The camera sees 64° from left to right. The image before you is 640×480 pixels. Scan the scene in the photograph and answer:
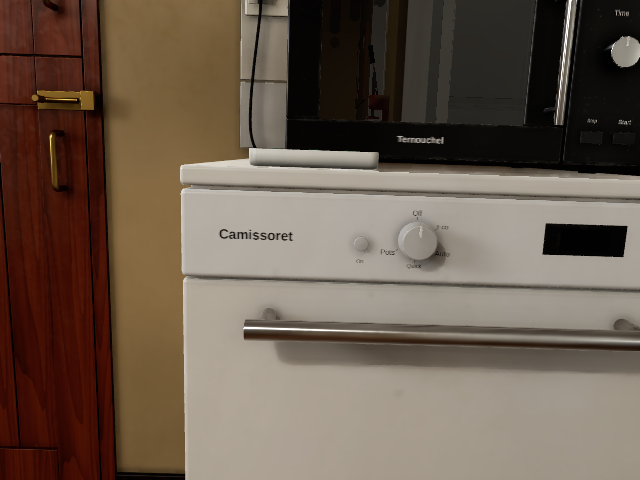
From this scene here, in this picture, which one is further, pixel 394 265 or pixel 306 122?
pixel 306 122

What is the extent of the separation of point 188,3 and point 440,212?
2.700 ft

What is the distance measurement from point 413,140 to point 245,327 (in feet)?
1.138

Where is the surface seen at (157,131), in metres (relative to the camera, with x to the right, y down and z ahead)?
(-0.360, -0.240, 1.135)

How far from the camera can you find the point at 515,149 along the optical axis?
27.36 inches

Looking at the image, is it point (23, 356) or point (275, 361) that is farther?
point (23, 356)

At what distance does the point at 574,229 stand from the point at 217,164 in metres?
0.407

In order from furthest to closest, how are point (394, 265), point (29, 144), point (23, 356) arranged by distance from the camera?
point (23, 356) > point (29, 144) > point (394, 265)

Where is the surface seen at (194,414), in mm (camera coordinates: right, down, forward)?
(-147, 204, 599)

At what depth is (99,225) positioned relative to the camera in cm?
116.0

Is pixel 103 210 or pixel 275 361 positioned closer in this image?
pixel 275 361

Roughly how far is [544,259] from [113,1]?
1.012 m

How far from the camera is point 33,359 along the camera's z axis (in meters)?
1.224

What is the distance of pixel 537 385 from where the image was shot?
1.951 feet

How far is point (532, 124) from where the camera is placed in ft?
2.262

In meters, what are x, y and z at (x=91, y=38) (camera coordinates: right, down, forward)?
(-0.487, -0.429, 1.092)

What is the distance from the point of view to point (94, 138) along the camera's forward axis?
1127 millimetres

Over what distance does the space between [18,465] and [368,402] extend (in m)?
1.102

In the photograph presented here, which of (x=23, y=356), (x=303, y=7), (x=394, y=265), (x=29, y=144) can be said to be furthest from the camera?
(x=23, y=356)

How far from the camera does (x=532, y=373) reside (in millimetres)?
592

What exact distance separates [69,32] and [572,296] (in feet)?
3.577

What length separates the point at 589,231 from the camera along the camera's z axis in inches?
22.01

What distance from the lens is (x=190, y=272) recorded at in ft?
1.858
